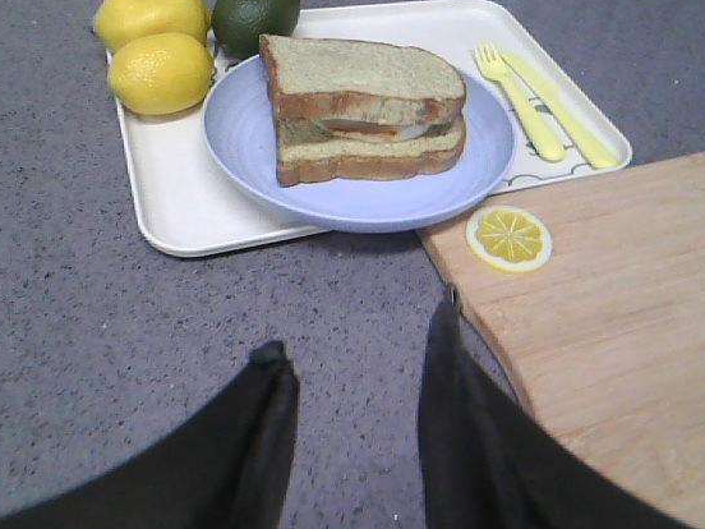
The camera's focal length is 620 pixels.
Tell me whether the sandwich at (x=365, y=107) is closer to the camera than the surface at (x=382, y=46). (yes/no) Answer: Yes
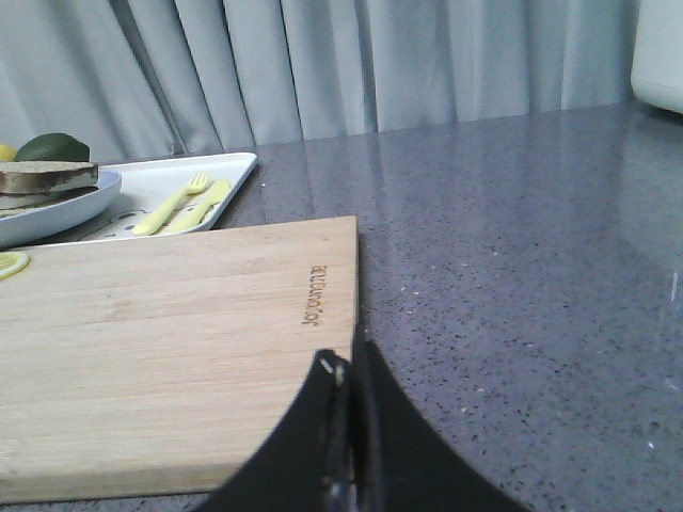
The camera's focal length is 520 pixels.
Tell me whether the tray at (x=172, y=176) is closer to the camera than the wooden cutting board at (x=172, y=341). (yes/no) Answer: No
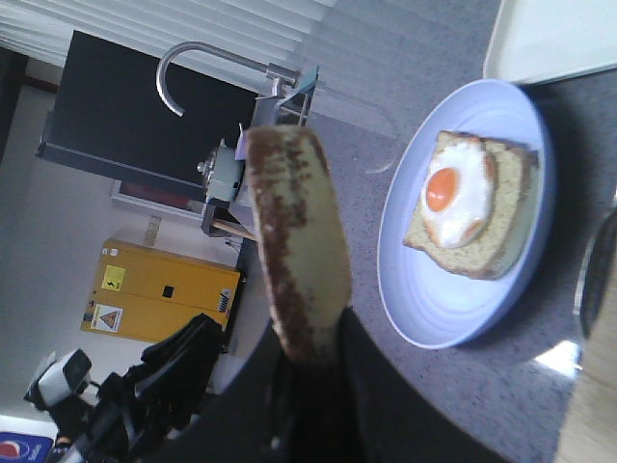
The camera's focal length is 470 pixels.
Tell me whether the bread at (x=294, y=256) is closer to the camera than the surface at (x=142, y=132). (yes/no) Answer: Yes
